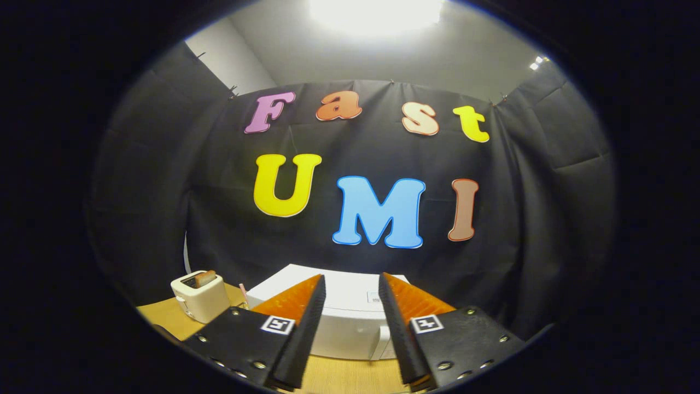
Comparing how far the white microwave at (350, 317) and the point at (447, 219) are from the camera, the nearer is the white microwave at (350, 317).
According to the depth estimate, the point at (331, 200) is sixty-three centimetres from the camera.
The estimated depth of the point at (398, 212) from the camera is sixty-one centimetres.
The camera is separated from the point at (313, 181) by sixty-four centimetres.
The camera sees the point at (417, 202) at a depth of sixty-one centimetres.
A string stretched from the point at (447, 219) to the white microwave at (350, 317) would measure fifty-two centimetres.
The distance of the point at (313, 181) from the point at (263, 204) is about twenty-three centimetres.
